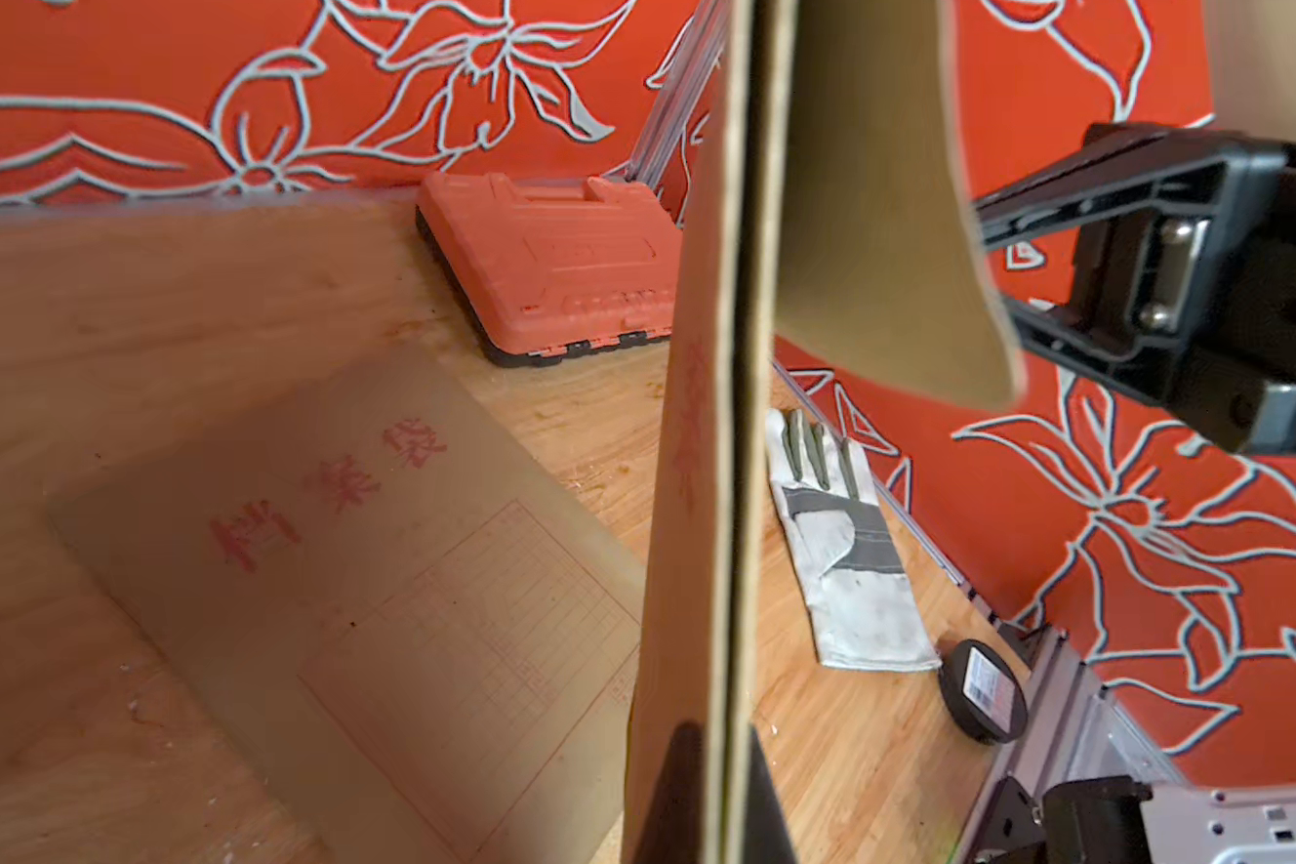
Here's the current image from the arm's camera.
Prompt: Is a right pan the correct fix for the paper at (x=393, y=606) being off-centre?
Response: No

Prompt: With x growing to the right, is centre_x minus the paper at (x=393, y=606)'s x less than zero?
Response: No

